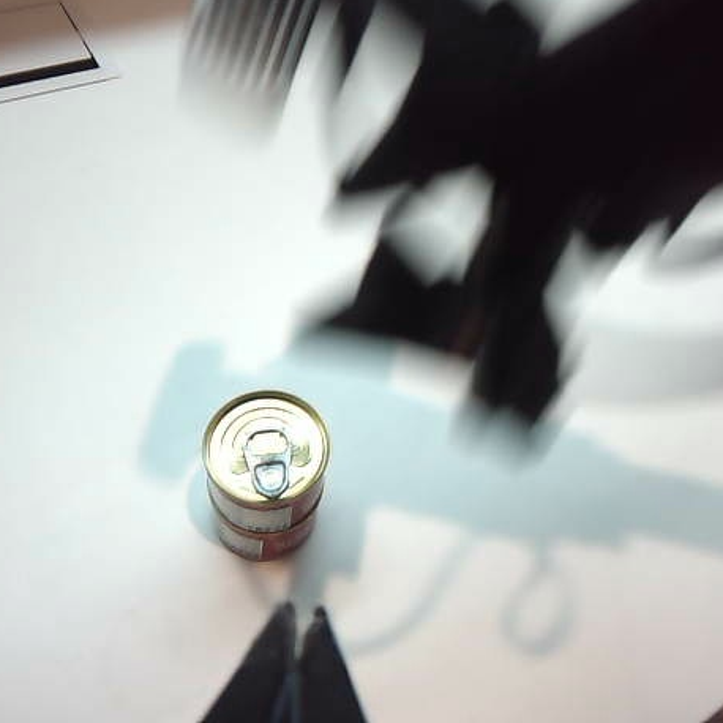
Q1. do i go right to grab the gold lid?
A1. no

Q2. How far forward along the tool axis does the gold lid sit relative to the gripper's fingertips? Roughly is fine. Use a full sentence.
A2. Ignoring sideways offset, the gold lid is ahead of the fingertips along the gripper's axis by 8 inches.

